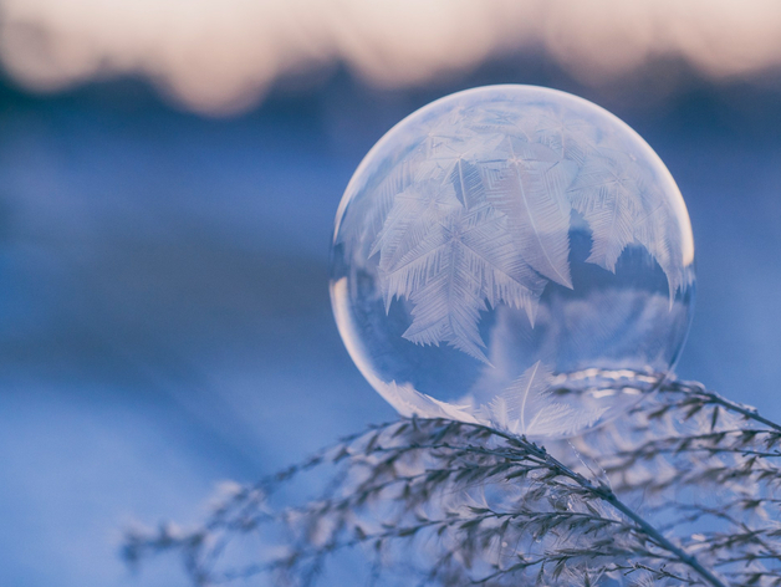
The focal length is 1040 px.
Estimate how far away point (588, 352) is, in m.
0.171
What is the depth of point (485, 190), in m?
0.169
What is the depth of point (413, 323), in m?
0.173
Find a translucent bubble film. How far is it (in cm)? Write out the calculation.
Location: (512, 263)
Endpoints: (333, 238), (692, 290)
Apparent size = sqrt((692 - 333)^2 + (290 - 238)^2) = 363 px
Actual size ≈ 6.0 cm
Depth = focal length * actual size / apparent size = 1040 * 6.0 / 363 = 17.2 cm
